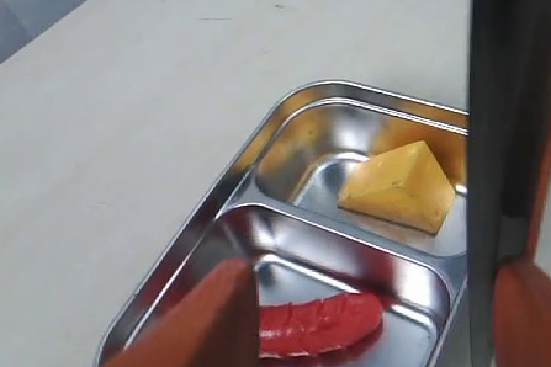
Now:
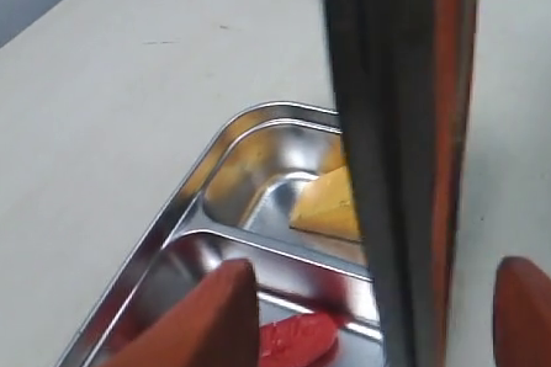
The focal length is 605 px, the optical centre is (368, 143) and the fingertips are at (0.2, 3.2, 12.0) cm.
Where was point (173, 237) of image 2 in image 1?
[226, 208]
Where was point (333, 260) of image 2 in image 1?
[381, 240]
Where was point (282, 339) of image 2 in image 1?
[329, 316]
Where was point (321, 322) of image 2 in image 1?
[367, 302]
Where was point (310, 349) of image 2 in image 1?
[355, 328]
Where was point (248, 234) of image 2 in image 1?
[298, 210]
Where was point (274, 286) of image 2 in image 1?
[321, 263]
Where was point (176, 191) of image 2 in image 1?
[231, 163]
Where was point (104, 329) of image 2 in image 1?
[158, 292]
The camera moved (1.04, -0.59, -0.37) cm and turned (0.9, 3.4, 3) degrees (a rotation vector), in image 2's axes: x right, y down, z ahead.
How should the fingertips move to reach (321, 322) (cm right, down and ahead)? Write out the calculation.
In image 1: (367, 302)
Lens distortion: small
Corrected for the turn = (367, 302) rotated by (-0.9, -3.4, -3) degrees = (340, 313)
Disparity in x = 340 - 321 = 19 px
Pixels from centre = 340 - 368 = -28 px
Depth = (focal length * move right - pixels from centre * move ahead) / disparity = (605 * 1.04 - (-28) * (-0.37)) / 19 = (629.2 - 10.36) / 19 = 618.84 / 19 = 32.6 cm
Right of the camera = (x - centre x) * depth / focal length = (321 - 368) * 32.6 / 605 = -2.5 cm
Down from the camera = (y - centre y) * depth / focal length = (322 - 143) * 32.6 / 605 = 9.6 cm
Offset = (right, down, depth) - fingertips = (-2.5, 9.6, 32.6) - (0.2, 3.2, 12.0) = (-2.7, 6.4, 20.6) cm
Between the fingers? no
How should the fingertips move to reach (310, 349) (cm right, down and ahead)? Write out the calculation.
In image 1: (355, 328)
Lens distortion: small
Corrected for the turn = (355, 328) rotated by (-0.9, -3.4, -3) degrees = (329, 340)
Disparity in x = 329 - 310 = 19 px
Pixels from centre = 329 - 368 = -39 px
Depth = (focal length * move right - pixels from centre * move ahead) / disparity = (605 * 1.04 - (-39) * (-0.37)) / 19 = (629.2 - 14.43) / 19 = 614.77 / 19 = 32.4 cm
Right of the camera = (x - centre x) * depth / focal length = (310 - 368) * 32.4 / 605 = -3.1 cm
Down from the camera = (y - centre y) * depth / focal length = (349 - 143) * 32.4 / 605 = 11.0 cm
Offset = (right, down, depth) - fingertips = (-3.1, 11.0, 32.4) - (0.2, 3.2, 12.0) = (-3.3, 7.8, 20.4) cm
Between the fingers? no
